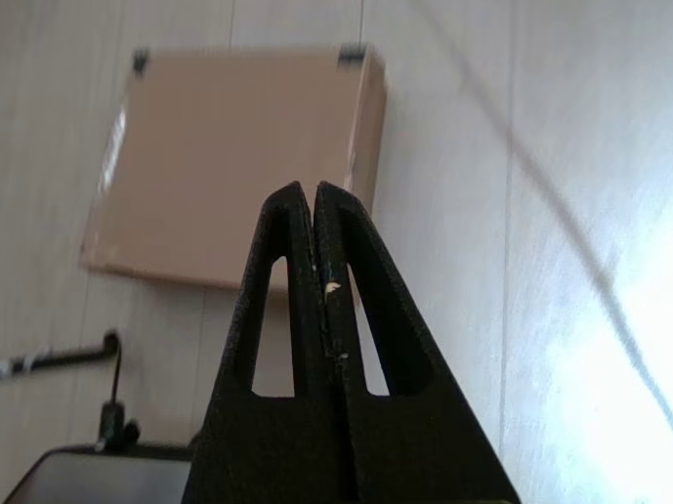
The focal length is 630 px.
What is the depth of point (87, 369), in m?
0.966
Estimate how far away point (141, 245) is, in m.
0.809
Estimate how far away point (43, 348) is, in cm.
100.7
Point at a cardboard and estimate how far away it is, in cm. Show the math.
Position in the image: (240, 120)
Edge pixels: (219, 286), (249, 50)
Size in the image = sqrt((249 - 219)^2 + (286 - 50)^2) = 238 px
Real size ≈ 30.7 cm
Depth = focal length * real size / size in the image = 630 * 30.7 / 238 = 81.3 cm
